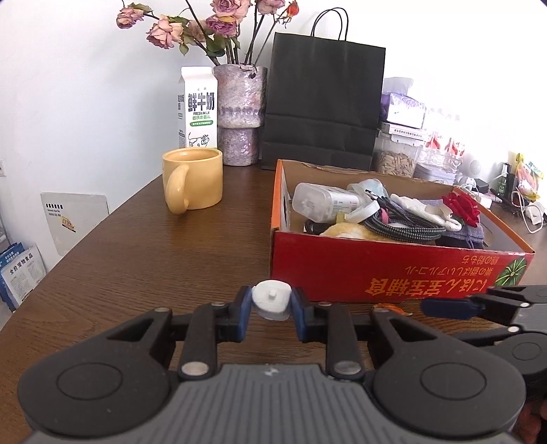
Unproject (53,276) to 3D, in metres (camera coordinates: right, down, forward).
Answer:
(-0.248, 0.060, 0.211)

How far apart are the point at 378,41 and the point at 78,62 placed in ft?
3.046

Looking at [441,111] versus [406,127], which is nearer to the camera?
[406,127]

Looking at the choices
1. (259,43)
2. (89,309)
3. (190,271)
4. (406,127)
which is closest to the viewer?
(89,309)

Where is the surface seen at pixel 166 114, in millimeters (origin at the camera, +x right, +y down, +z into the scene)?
(-300, -305, 649)

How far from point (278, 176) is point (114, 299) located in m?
0.230

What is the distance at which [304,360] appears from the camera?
0.562 ft

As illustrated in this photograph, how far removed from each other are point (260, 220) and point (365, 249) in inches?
7.65

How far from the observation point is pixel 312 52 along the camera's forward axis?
0.481 meters

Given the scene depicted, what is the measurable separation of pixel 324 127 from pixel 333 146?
0.048m

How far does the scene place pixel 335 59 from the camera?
0.480 m

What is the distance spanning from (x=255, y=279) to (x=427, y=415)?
0.729 ft

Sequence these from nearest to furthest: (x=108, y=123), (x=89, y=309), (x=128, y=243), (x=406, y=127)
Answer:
(x=89, y=309) → (x=128, y=243) → (x=406, y=127) → (x=108, y=123)

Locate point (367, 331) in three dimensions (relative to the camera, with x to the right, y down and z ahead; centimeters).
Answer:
(3.6, 4.2, 9.0)

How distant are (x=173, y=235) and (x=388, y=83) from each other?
23.75 inches

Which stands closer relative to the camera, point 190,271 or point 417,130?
point 190,271

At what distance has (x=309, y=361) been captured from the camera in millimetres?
170

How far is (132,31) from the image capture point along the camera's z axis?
529mm

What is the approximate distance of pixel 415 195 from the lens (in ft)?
1.320

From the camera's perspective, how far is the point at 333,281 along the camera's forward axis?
21.2 cm

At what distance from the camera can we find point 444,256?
194mm

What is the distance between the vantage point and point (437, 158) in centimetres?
60.1

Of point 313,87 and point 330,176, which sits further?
point 313,87
